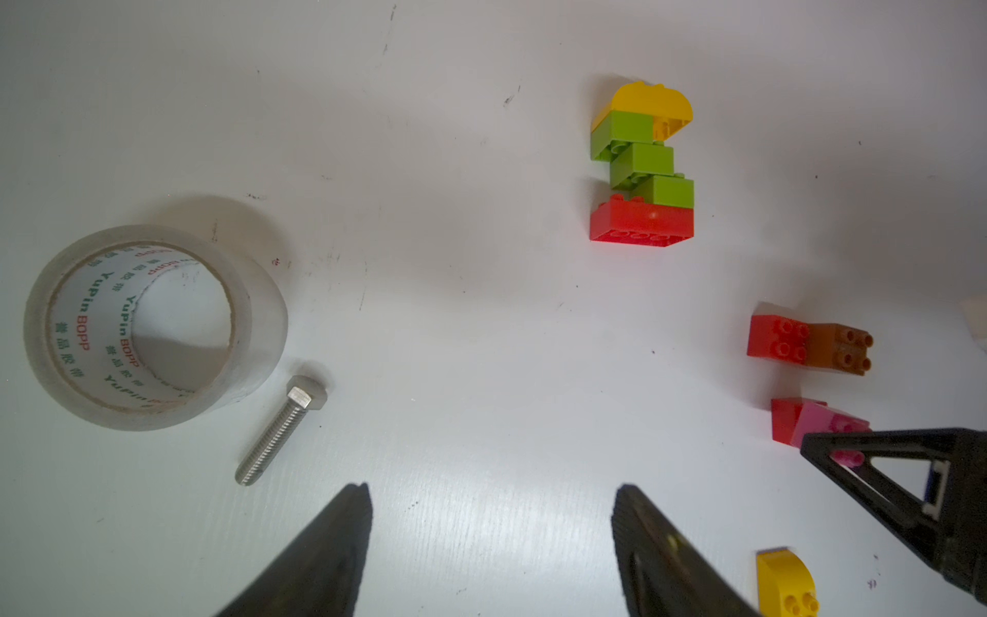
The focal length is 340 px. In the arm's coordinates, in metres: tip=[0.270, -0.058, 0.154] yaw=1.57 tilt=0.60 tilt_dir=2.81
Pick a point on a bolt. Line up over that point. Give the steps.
Bolt: pixel (306, 393)
Going straight down, the gripper lands at: (446, 407)
Error right in the image ≈ -0.084 m
Error up in the image ≈ 0.014 m
Image right, in the arm's axes = (cos(yaw), sin(yaw)) = (cos(1.57), sin(1.57)) = (0.001, 1.000)
Image up, in the arm's axes = (-sin(yaw), cos(yaw)) = (-1.000, 0.001)
Move = error right × image right + error up × image up = -0.084 × (0.001, 1.000) + 0.014 × (-1.000, 0.001) = (-0.014, -0.084) m
Target = tip + move = (0.270, -0.058) + (-0.014, -0.084) = (0.256, -0.142) m
Length of the move = √((-0.014)² + (-0.084)²) = 0.085 m
Already lined up (within 0.02 m)? 0.085 ≥ 0.02, so no
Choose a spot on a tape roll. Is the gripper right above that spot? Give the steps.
Tape roll: pixel (94, 374)
Going straight down, the gripper lands at: (446, 407)
Error right in the image ≈ -0.181 m
Error up in the image ≈ 0.027 m
Image right, in the arm's axes = (cos(yaw), sin(yaw)) = (cos(1.57), sin(1.57)) = (0.001, 1.000)
Image up, in the arm's axes = (-sin(yaw), cos(yaw)) = (-1.000, 0.001)
Move = error right × image right + error up × image up = -0.181 × (0.001, 1.000) + 0.027 × (-1.000, 0.001) = (-0.027, -0.181) m
Target = tip + move = (0.270, -0.058) + (-0.027, -0.181) = (0.243, -0.239) m
Length of the move = √((-0.027)² + (-0.181)²) = 0.183 m
Lined up (within 0.02 m)? 0.183 ≥ 0.02, so no
